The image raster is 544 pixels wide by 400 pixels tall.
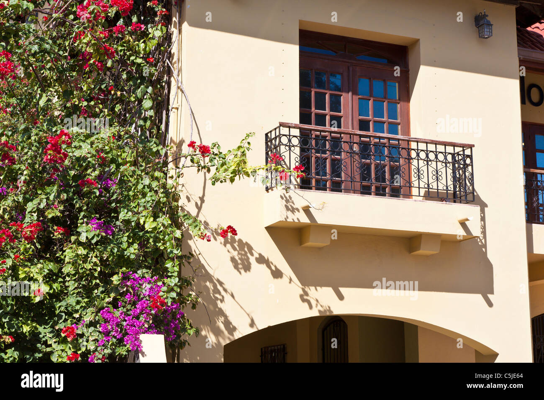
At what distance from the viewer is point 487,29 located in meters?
9.13

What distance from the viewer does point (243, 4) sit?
8.15 metres

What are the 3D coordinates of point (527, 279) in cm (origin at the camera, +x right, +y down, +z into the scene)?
(334, 104, 888)

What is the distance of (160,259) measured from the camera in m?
7.09

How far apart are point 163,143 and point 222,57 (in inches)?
48.5

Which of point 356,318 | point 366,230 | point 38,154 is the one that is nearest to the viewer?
point 38,154

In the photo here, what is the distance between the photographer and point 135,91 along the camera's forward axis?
788 cm

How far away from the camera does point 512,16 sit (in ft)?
31.1

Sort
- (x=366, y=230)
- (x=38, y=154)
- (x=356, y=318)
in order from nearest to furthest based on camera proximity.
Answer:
(x=38, y=154)
(x=366, y=230)
(x=356, y=318)

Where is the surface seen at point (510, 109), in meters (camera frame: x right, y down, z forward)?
(3.25, -1.23, 9.23)

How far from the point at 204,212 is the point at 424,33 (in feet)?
12.9

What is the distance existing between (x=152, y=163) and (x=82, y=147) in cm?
82

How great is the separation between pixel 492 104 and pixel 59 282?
6.02 metres

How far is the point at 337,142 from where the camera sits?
8.16 metres

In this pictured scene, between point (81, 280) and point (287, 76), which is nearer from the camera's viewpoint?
point (81, 280)

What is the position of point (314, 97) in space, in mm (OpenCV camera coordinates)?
(545, -1299, 8617)

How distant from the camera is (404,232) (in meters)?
8.09

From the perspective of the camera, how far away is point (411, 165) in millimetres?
8672

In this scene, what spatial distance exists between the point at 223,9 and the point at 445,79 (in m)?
3.12

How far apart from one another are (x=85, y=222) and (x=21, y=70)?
213 centimetres

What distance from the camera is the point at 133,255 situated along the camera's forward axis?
6535mm
